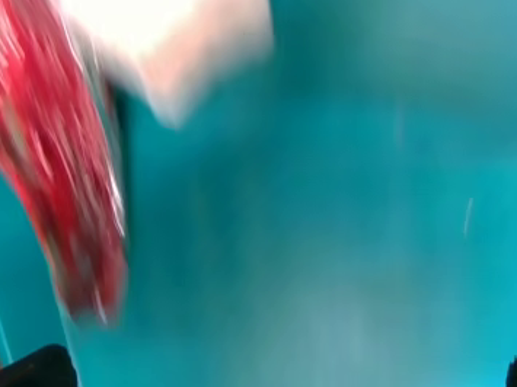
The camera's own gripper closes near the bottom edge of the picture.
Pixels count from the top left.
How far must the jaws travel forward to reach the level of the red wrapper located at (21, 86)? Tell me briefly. Around 4.8 cm to go.
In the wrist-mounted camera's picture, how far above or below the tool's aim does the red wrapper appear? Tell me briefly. Estimate: 4.7 cm up.
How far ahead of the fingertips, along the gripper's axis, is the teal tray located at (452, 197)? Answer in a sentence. That'd be 6.1 cm.
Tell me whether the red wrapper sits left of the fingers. Yep.
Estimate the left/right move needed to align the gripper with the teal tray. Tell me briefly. Roughly 5.0 cm to the right.
